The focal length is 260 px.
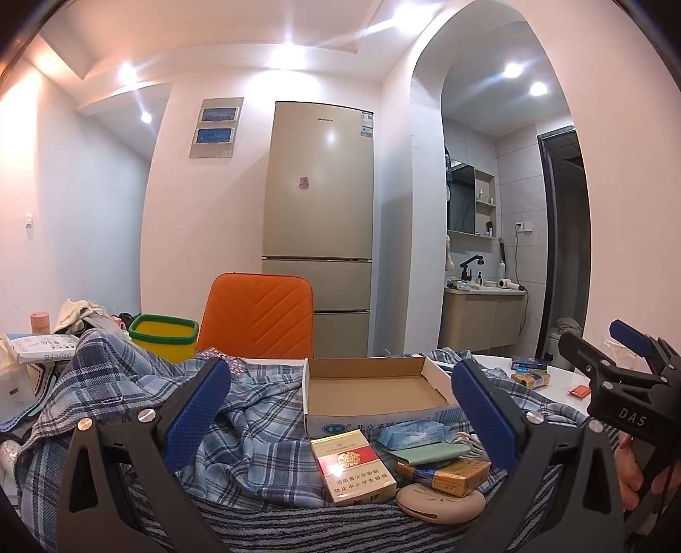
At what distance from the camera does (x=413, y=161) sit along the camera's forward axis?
135.2cm

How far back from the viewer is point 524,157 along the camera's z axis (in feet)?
5.519

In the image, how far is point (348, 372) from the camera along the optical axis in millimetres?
478

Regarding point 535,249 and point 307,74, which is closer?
point 307,74

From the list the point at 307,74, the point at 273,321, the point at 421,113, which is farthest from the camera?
the point at 307,74

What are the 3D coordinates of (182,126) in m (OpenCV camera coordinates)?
(-1.137, -1.139, 1.390)

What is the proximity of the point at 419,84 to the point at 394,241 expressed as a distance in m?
1.090

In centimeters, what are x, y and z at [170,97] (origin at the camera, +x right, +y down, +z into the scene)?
(-131.4, -145.9, 132.3)

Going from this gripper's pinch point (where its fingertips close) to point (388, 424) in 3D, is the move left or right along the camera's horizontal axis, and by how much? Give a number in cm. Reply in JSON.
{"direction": "right", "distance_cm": 6.4}

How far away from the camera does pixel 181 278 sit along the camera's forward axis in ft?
4.976

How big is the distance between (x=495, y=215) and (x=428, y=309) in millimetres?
1310

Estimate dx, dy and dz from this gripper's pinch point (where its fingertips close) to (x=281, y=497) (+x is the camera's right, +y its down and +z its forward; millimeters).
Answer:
(-51, 156, 40)

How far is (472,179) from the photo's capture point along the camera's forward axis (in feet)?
6.137

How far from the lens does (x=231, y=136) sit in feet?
4.885

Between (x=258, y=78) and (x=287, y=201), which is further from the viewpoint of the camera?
(x=258, y=78)

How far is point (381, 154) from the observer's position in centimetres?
174.8

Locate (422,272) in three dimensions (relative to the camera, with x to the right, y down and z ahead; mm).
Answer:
(465, -62, 1417)

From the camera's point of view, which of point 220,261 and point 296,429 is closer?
point 296,429

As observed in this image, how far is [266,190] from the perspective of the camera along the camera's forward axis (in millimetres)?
1117

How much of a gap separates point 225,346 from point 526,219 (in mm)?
2320

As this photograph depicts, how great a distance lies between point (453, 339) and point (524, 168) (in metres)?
1.655

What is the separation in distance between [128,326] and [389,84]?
3308mm

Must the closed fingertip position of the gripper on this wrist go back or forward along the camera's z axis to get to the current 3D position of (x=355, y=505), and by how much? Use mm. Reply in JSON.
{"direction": "forward", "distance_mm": 30}

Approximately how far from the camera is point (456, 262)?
6.434 feet

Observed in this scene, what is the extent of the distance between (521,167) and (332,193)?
6.073 ft

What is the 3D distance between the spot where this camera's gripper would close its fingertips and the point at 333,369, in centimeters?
36.6

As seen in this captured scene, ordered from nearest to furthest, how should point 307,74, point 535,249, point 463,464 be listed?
1. point 463,464
2. point 307,74
3. point 535,249
